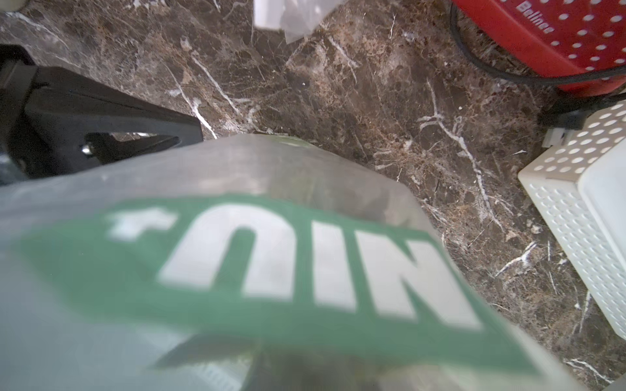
| viewer distance to pixel 352,75 | 27.6 centimetres. |
| pixel 280,125 z distance from camera | 28.8 centimetres. |
| lens-to-pixel 308,129 distance | 28.9 centimetres. |
| pixel 542,62 distance from viewpoint | 25.0 centimetres. |
| lens-to-pixel 180,48 distance | 27.1 centimetres. |
| distance pixel 308,129 to pixel 299,311 | 22.9 centimetres. |
| pixel 299,311 observed depth | 10.0 centimetres. |
| pixel 509,15 distance from lens | 23.0 centimetres. |
